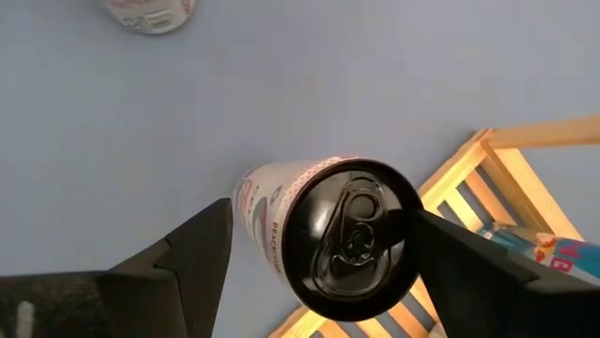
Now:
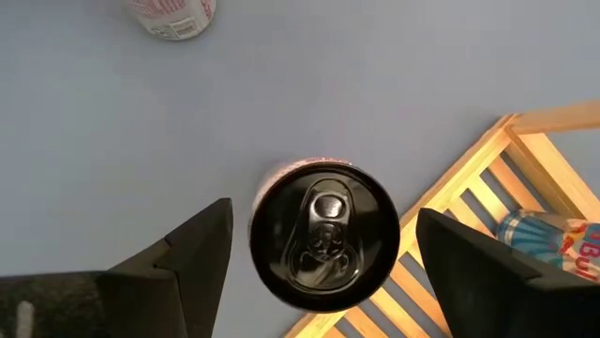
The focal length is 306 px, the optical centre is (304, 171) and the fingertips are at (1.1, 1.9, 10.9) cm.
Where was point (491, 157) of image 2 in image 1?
[468, 170]
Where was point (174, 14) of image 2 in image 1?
[148, 5]
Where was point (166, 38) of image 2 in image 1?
[140, 31]
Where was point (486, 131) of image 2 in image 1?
[463, 144]
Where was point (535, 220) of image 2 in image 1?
[508, 233]
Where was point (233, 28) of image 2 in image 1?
[213, 25]
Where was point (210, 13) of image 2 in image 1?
[189, 8]
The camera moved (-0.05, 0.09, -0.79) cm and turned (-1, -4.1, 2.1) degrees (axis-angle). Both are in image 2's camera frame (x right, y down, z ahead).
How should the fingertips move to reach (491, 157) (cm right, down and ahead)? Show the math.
Same point in image 1: (468, 170)
Lens distortion: small
Corrected for the turn = (468, 170) rotated by (1, 4.1, -2.1) degrees = (497, 158)
Shift in x = 497 - 491 = 6 px, too small to triangulate
Depth: about 26.9 cm
Right of the camera: about 16.6 cm
Down from the camera: about -1.3 cm
Offset = (right, down, depth) - fingertips = (16.6, -1.3, 26.9) - (1.1, 1.9, 10.9) = (15.5, -3.2, 16.0) cm
Is that point where the fingertips would close? no
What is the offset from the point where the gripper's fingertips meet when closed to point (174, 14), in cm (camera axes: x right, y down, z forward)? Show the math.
Same point in image 1: (148, 5)
Lens distortion: small
Corrected for the turn = (148, 5) rotated by (1, 4.1, -2.1) degrees = (168, 9)
Shift in x = 168 - 174 = -6 px, too small to triangulate
Depth: about 19.4 cm
Right of the camera: about -8.4 cm
Down from the camera: about -10.1 cm
Offset = (right, down, depth) - fingertips = (-8.4, -10.1, 19.4) - (1.1, 1.9, 10.9) = (-9.5, -12.0, 8.5) cm
Is that point where the fingertips would close? no
